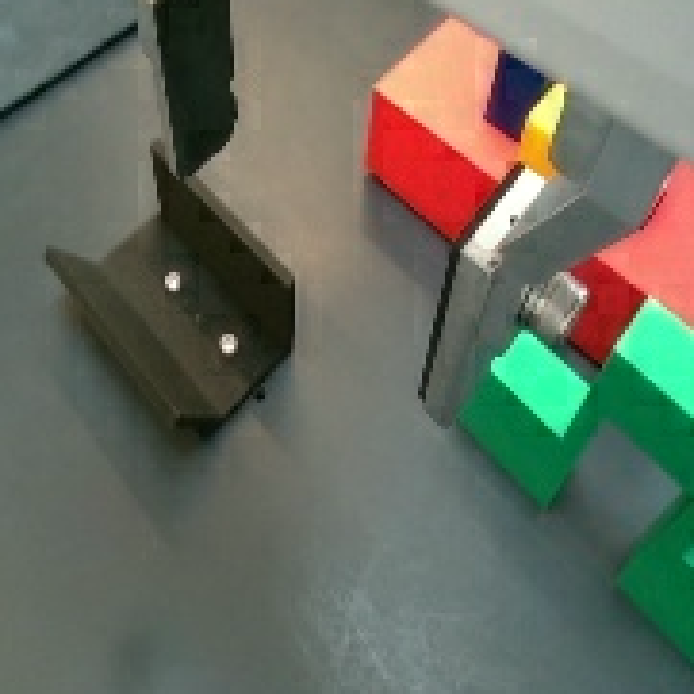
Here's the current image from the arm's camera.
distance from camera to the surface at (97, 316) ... 0.31 m
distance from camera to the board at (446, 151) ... 0.37 m
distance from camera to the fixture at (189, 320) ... 0.35 m
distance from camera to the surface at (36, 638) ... 0.27 m
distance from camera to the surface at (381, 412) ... 0.34 m
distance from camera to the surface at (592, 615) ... 0.30 m
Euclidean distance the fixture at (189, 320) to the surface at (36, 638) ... 0.15 m
